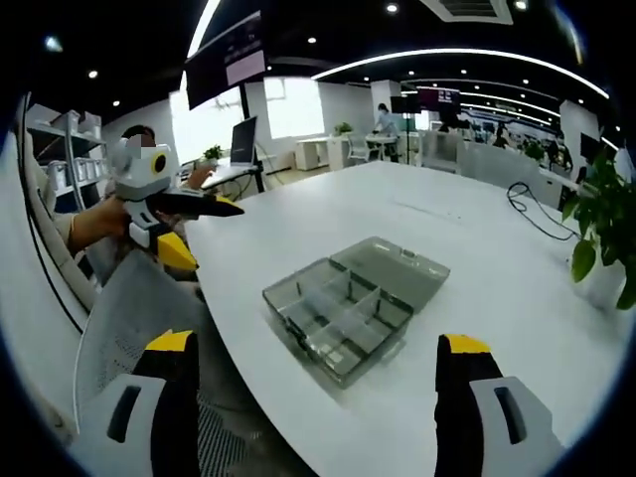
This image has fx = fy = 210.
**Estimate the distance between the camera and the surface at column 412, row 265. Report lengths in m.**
0.312 metres

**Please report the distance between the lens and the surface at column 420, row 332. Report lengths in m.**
0.233 metres

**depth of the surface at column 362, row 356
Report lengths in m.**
0.219 metres

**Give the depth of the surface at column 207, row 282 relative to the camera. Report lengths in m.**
0.373 metres

